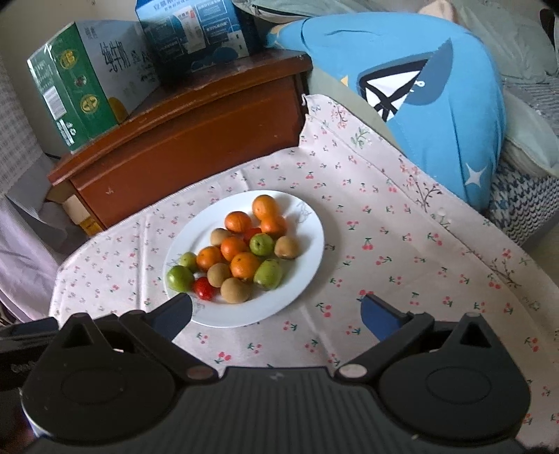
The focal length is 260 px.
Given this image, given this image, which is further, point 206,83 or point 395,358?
point 206,83

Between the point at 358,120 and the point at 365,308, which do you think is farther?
the point at 358,120

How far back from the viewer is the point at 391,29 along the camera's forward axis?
6.49 inches

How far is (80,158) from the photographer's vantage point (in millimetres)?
327

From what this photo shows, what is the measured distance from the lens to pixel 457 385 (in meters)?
0.043

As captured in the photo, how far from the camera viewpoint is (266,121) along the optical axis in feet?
1.361

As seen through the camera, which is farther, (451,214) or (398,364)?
(451,214)

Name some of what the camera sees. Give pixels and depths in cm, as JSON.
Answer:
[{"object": "green carton", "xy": [80, 80], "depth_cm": 25.2}, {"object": "dark wooden cabinet", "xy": [182, 147], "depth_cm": 39.8}, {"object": "blue cushion", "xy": [436, 115], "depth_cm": 16.9}, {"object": "blue carton", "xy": [196, 31], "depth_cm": 42.9}, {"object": "white plate", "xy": [307, 223], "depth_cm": 31.3}]

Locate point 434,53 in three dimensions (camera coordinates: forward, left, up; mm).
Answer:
(137, -123, 141)

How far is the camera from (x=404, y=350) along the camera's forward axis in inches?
2.49

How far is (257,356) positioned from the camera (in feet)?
0.749

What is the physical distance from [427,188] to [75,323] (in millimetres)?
272

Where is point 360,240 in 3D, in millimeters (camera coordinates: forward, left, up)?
(293, -98, -7)

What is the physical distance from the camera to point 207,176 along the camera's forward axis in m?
0.453

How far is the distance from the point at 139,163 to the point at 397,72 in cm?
40.1

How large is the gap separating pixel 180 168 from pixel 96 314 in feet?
0.925

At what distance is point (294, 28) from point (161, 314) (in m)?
0.460

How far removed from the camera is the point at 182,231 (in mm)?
361
